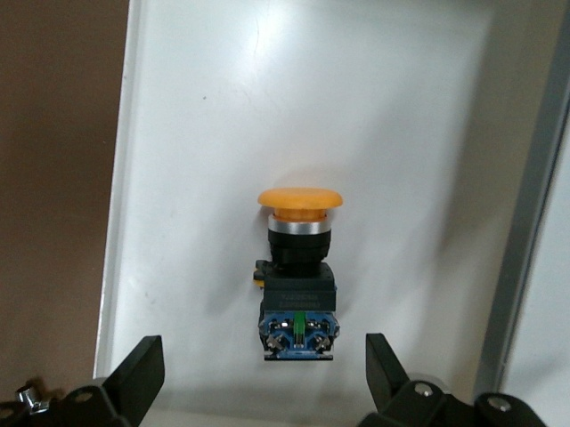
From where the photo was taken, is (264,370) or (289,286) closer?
(289,286)

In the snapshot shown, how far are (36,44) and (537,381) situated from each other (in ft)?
1.653

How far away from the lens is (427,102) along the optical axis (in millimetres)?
169

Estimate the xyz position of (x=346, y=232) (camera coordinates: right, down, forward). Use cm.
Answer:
(3.0, 0.9, 17.8)

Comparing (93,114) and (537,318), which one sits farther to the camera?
(93,114)

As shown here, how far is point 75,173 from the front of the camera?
0.379 metres

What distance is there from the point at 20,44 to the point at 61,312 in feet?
0.973

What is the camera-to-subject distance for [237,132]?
0.551 ft

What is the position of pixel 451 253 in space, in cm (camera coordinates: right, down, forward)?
(8.7, 2.0, 18.2)

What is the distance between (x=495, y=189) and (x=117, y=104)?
36.6cm

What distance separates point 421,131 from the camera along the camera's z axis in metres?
0.171

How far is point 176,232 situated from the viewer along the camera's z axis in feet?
0.573

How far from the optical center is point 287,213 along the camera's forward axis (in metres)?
0.151

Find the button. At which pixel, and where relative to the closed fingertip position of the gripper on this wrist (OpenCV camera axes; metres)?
(298, 283), offset (0.016, -0.030, -0.014)

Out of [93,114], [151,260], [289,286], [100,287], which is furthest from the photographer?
[100,287]

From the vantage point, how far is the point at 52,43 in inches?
14.13

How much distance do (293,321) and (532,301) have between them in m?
0.116

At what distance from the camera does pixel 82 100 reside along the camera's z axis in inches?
14.49
